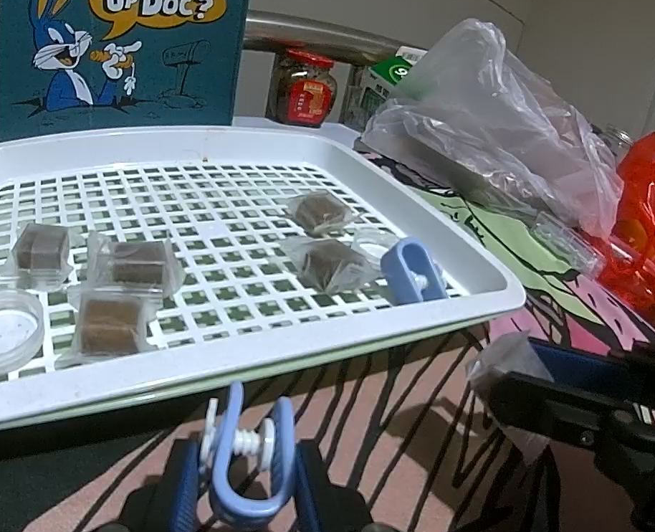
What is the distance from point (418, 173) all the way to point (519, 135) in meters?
0.132

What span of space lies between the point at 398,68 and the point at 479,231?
0.987 feet

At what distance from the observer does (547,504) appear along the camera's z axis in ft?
0.544

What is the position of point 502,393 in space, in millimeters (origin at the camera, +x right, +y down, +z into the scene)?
(62, 41, 138)

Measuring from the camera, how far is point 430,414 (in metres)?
0.195

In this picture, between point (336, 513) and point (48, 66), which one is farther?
point (48, 66)

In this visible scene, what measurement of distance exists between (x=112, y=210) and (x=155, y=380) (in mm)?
167

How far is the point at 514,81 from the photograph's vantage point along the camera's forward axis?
1.451 feet

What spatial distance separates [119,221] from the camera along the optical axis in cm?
24.1

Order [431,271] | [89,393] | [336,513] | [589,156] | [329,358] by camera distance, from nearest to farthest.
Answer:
1. [336,513]
2. [89,393]
3. [329,358]
4. [431,271]
5. [589,156]

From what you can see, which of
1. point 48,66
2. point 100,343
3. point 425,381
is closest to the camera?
point 100,343

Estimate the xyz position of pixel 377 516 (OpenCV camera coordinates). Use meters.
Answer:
(0.022, 0.090, 0.143)

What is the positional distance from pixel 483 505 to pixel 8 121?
47.9 centimetres

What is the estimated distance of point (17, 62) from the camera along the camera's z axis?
0.310 m

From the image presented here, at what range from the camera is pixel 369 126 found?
52.4 centimetres

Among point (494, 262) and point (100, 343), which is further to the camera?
point (494, 262)

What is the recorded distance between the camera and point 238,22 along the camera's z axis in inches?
16.34

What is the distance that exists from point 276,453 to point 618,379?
5.45 inches

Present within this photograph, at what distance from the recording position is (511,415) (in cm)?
13.7

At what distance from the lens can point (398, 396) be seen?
0.199 meters

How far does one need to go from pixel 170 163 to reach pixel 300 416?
0.240 m

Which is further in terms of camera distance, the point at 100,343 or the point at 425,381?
the point at 425,381

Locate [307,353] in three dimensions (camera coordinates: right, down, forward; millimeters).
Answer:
(-7, 31, 153)
